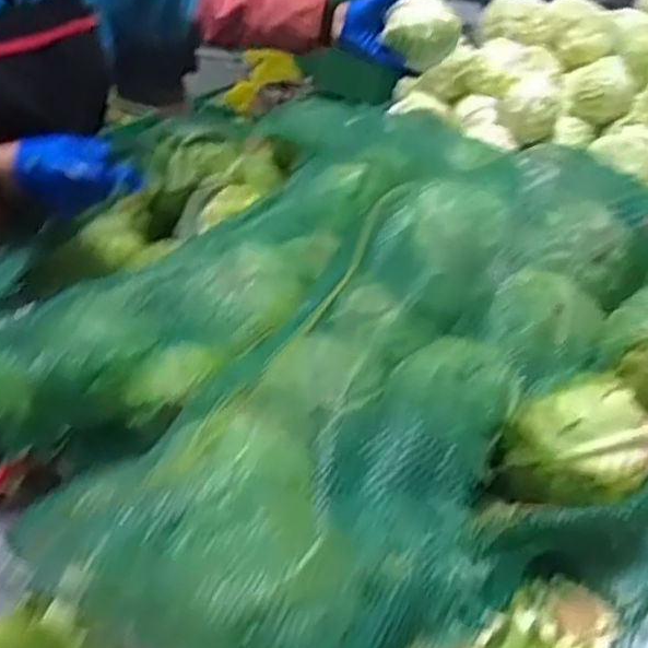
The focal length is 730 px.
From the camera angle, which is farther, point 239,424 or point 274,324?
point 274,324

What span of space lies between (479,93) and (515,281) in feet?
2.518

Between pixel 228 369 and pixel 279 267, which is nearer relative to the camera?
pixel 228 369

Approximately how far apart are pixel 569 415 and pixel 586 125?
2.854 feet

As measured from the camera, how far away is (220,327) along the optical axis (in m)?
0.744

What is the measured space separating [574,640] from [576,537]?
0.303ft

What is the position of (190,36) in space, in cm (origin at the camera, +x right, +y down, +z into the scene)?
(-22.4, -48.9, 128.2)

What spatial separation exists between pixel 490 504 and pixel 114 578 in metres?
0.322

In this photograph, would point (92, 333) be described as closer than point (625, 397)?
No

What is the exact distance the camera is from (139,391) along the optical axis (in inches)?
27.75

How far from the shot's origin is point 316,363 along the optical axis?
72.9cm

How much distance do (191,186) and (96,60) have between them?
0.360 metres

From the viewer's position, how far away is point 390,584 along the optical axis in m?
0.591

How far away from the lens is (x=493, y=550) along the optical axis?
2.006ft

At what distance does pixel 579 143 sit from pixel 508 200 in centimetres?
65.5

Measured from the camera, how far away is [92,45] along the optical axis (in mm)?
1138

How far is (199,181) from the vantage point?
3.122 feet

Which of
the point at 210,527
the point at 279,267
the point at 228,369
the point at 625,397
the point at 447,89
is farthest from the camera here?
the point at 447,89

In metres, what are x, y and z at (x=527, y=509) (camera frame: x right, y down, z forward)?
(0.163, 0.149, 0.563)

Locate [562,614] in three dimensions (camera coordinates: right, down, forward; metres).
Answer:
(0.194, 0.236, 0.567)

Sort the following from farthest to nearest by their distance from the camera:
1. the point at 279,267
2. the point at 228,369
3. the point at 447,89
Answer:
the point at 447,89, the point at 279,267, the point at 228,369

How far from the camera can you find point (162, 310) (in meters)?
0.757

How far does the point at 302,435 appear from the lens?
67.0 cm
